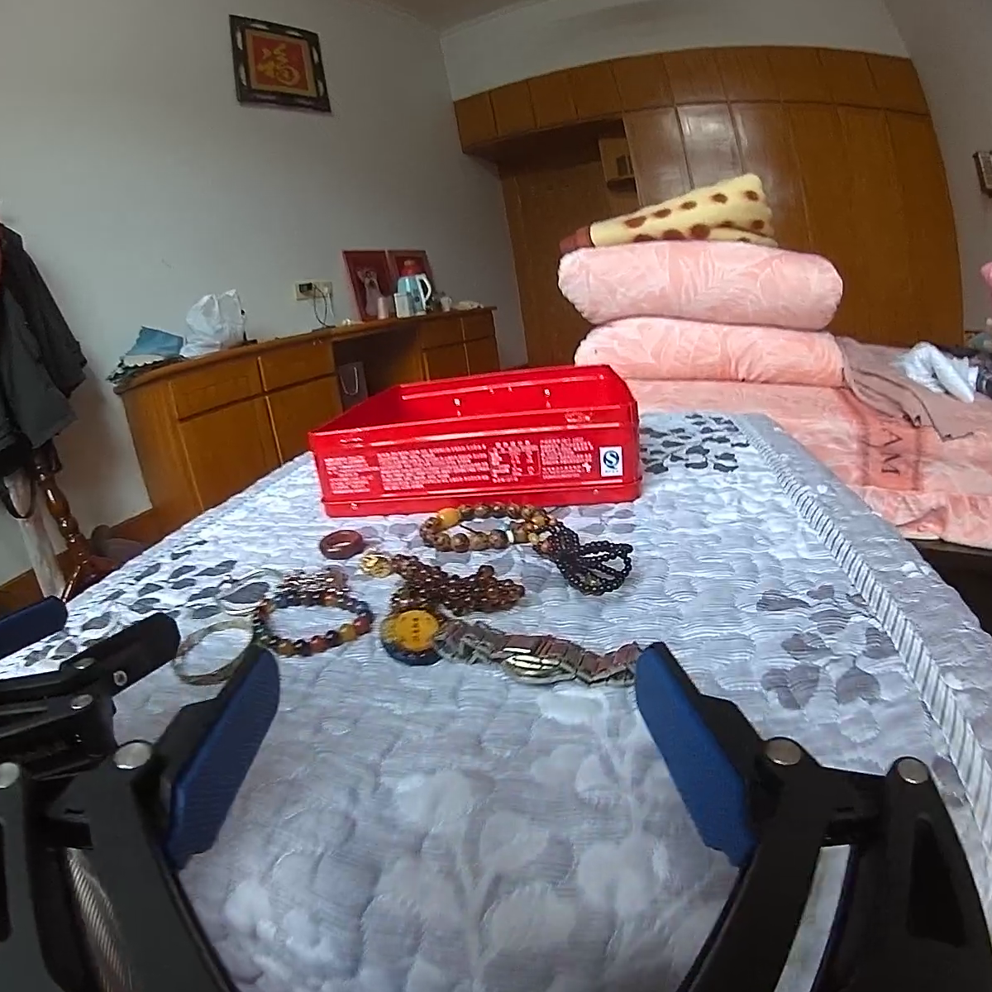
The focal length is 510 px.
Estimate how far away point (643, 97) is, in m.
2.470
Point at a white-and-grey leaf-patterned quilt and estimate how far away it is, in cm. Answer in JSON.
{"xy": [445, 841], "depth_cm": 12.3}
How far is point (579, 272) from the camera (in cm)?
104.1
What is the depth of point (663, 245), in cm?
94.1
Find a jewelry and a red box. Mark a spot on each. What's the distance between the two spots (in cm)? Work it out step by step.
Jewelry: at (298, 590), depth ≈ 27.7 cm
Red box: at (546, 437), depth ≈ 33.5 cm
Offset across the image ≈ 17.7 cm
Depth offset = 33.5 - 27.7 = 5.8 cm
Straight-line distance = sqrt(offset across the image^2 + depth offset^2) = sqrt(17.7^2 + 5.8^2) = 18.6 cm
